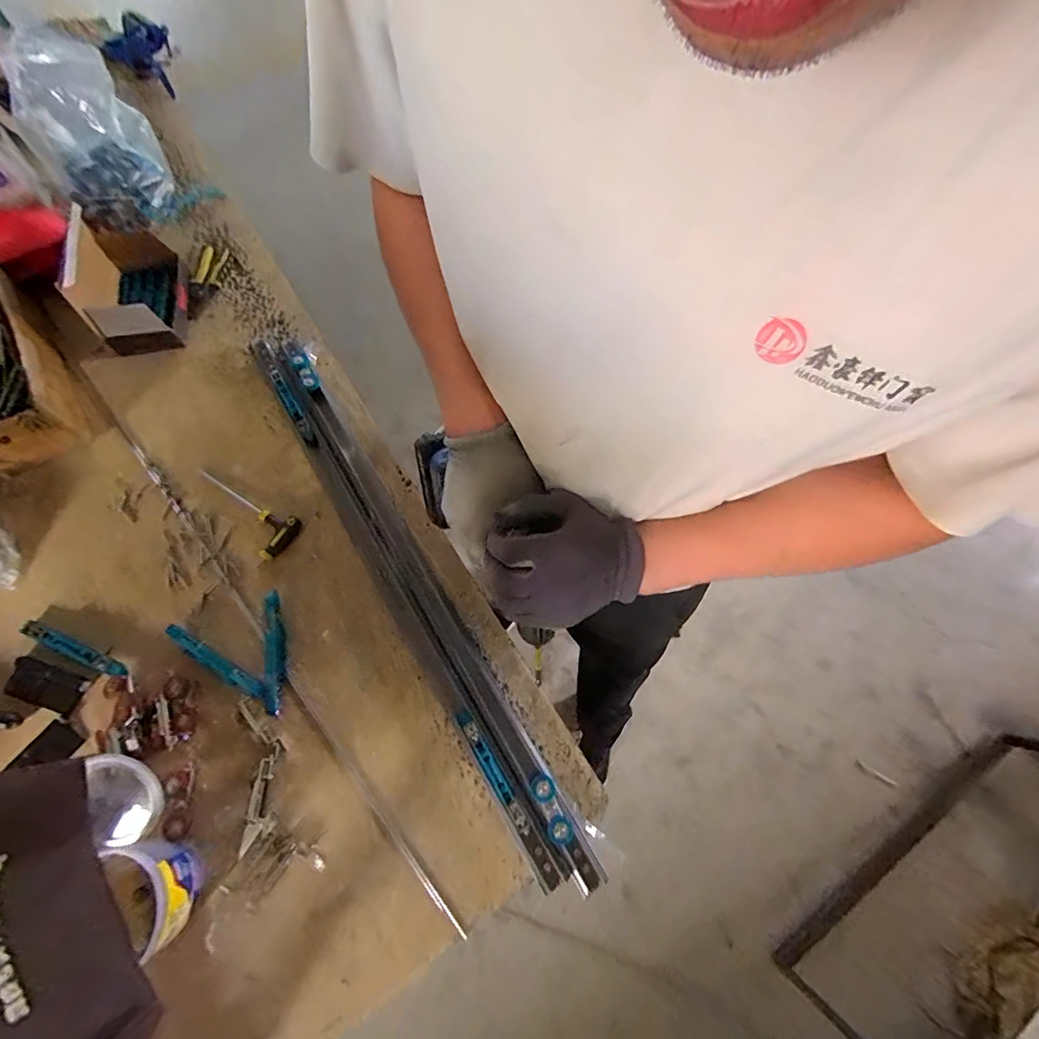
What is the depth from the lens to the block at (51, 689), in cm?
65.2
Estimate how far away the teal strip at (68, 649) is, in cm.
64.7
